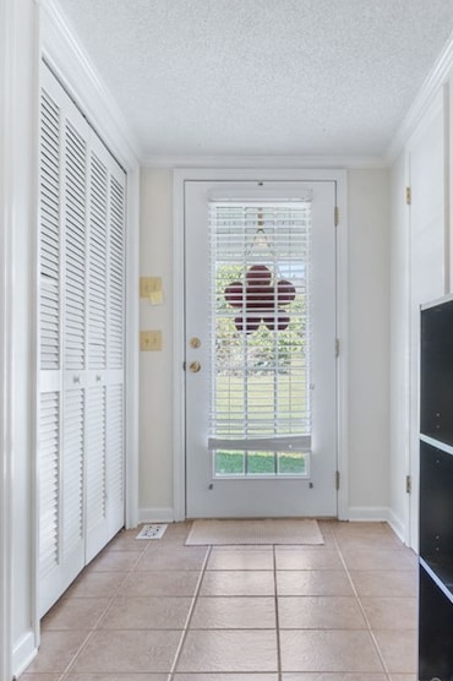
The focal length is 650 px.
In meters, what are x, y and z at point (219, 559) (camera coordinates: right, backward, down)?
(-0.03, -3.13, 1.05)

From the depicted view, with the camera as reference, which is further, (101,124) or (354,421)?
(354,421)

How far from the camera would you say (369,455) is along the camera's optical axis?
152 inches

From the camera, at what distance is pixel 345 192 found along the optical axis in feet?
12.7

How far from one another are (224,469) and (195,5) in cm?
252

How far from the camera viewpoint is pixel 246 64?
2.69m

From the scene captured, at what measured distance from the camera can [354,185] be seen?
3898mm

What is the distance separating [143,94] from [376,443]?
7.65ft

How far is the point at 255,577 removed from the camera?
2.85 m

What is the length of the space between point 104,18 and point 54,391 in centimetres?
139

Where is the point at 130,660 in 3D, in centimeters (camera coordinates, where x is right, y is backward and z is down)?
(-30, -210, 102)

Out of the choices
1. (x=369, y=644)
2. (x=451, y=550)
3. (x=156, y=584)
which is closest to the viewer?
(x=451, y=550)

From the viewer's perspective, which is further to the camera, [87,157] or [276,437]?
[276,437]

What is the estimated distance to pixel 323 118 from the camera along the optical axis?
128 inches

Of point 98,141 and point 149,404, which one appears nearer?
point 98,141

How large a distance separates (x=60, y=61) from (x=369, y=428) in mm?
2568

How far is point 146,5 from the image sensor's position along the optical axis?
7.48 feet

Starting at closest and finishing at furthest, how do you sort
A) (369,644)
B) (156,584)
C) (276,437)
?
(369,644) → (156,584) → (276,437)

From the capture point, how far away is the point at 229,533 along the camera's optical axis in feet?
11.7

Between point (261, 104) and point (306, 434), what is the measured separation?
73.7 inches

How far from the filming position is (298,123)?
3.34 metres

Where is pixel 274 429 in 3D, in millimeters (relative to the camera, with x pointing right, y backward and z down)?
(291, -3834, 524)

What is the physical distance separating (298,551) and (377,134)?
7.35 feet
